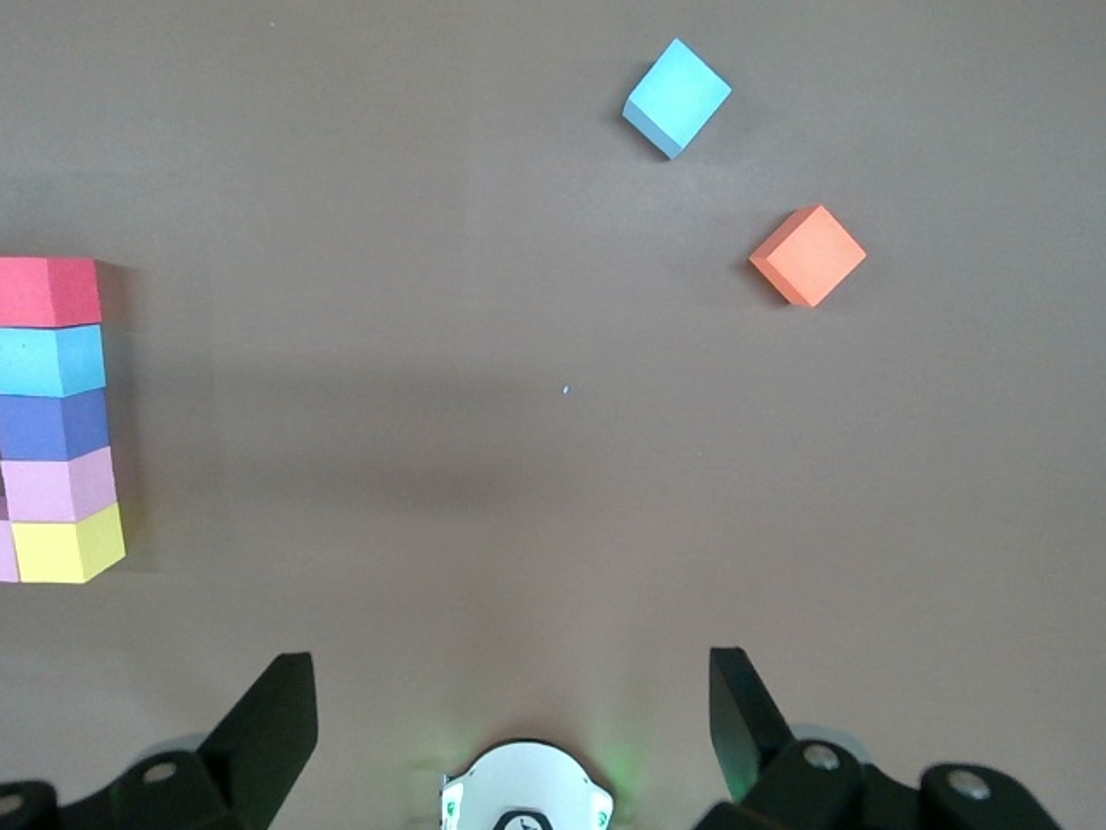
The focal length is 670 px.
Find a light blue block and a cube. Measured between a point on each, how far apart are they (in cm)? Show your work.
Light blue block: at (678, 95), depth ≈ 53.2 cm
Cube: at (813, 251), depth ≈ 55.6 cm
Difference across the image ≈ 16.6 cm
Depth difference = 55.6 − 53.2 = 2.4 cm
Total distance = √(difference across the image² + depth difference²) = √(16.6² + 2.4²) = 16.8 cm
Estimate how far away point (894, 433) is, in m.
0.649
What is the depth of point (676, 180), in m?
0.602
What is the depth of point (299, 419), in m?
0.655
